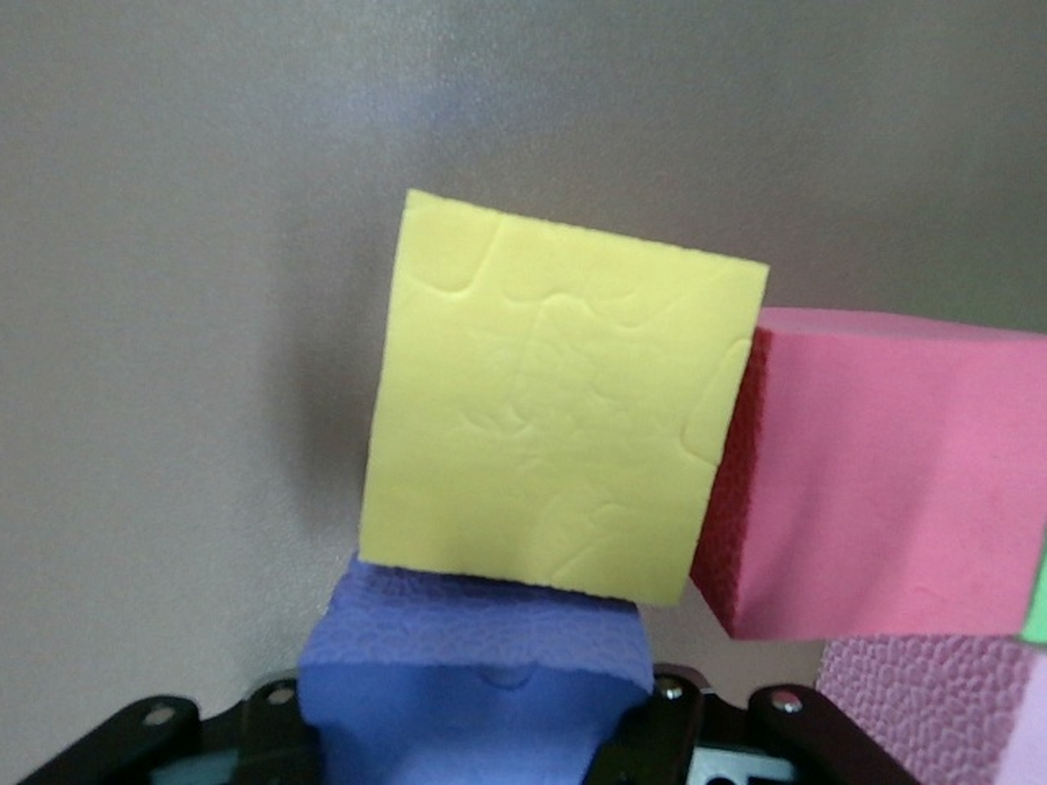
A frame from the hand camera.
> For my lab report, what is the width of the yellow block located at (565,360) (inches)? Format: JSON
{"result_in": 2.2}
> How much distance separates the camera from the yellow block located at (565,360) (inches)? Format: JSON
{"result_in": 3.9}
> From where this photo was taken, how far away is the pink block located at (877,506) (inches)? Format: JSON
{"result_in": 4.5}
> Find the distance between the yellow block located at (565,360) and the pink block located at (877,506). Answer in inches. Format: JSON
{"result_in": 2.5}
